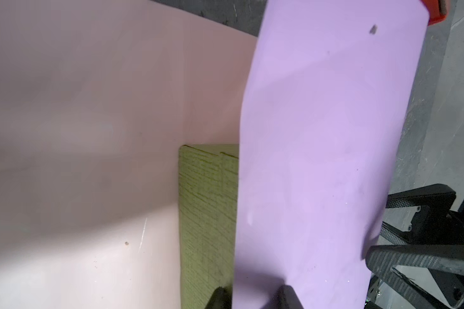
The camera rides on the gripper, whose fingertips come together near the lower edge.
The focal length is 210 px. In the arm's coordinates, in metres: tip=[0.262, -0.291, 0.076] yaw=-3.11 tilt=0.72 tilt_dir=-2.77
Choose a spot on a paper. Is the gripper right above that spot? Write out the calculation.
Paper: pixel (336, 54)
Going straight down, the gripper lands at: (250, 303)
Error right in the image ≈ 0.022 m
Error up in the image ≈ 0.093 m
Image right, in the arm's axes = (cos(yaw), sin(yaw)) = (cos(-3.11), sin(-3.11)) = (-1.000, -0.032)
Image up, in the arm's axes = (-sin(yaw), cos(yaw)) = (0.032, -1.000)
Move = error right × image right + error up × image up = 0.022 × (-1.000, -0.032) + 0.093 × (0.032, -1.000) = (-0.019, -0.094) m
Goal = tip + move = (0.262, -0.291) + (-0.019, -0.094) = (0.243, -0.385) m
Length of the move = √((-0.019)² + (-0.094)²) = 0.096 m
Lined up (within 0.02 m)? 0.096 ≥ 0.02, so no
